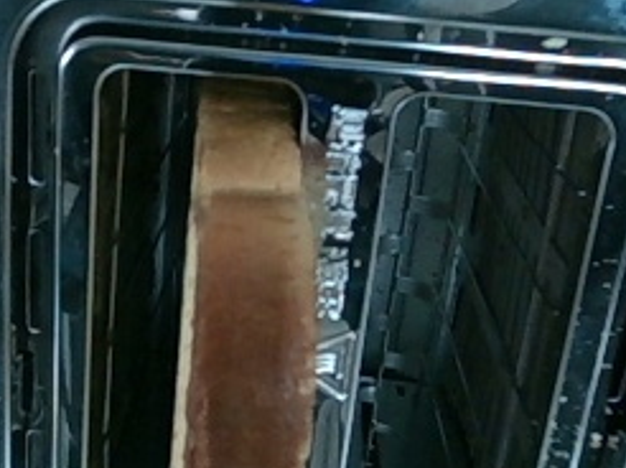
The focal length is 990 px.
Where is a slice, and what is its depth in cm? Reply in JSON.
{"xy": [243, 426], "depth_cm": 14.0}
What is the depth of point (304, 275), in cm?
14.6
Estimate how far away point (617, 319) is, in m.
0.176
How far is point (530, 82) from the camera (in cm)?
16.3
